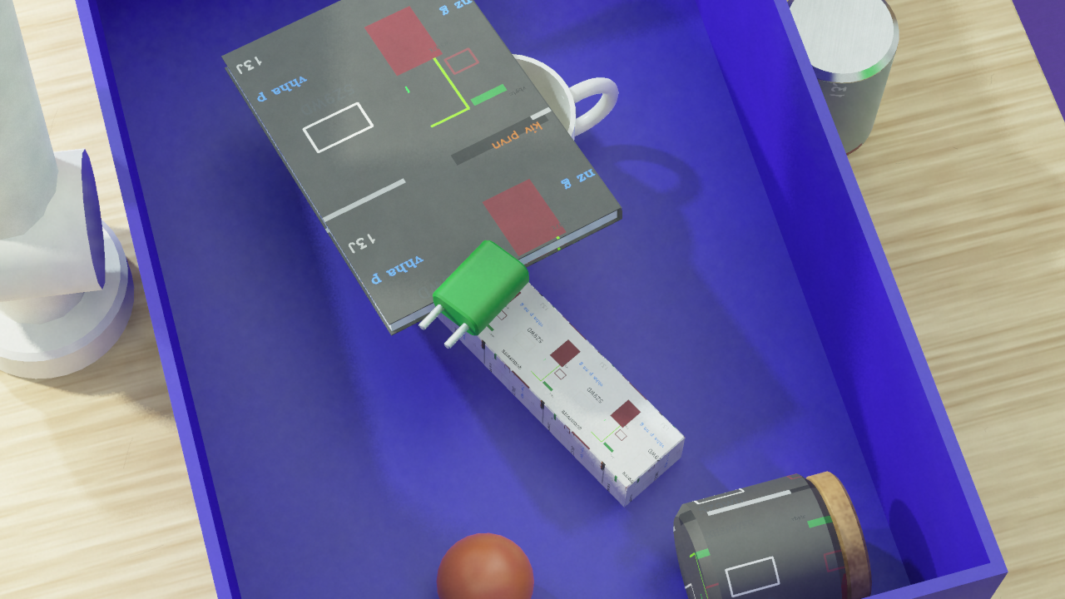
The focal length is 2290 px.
**Question:** Please give distance of the jar @ (774, 542) from the ball @ (485, 570). [m] Use a full sentence.
**Answer:** Going straight from the jar @ (774, 542) to the ball @ (485, 570) covers 0.17 meters.

**Question:** what depth is the book @ (418, 144) at
[m] Use a full sentence.
**Answer:** The book @ (418, 144) lies at roughly 1.38 meters from the camera.

**Question:** how far between the charger @ (478, 290) and the point at (765, 295)
[m] Use a full sentence.
**Answer:** The point at (765, 295) lies at a distance from the charger @ (478, 290) of about 0.23 meters.

**Question:** The ball @ (485, 570) nearer to the lens than the point at (619, 11)? Reply YES or NO.
**Answer:** YES.

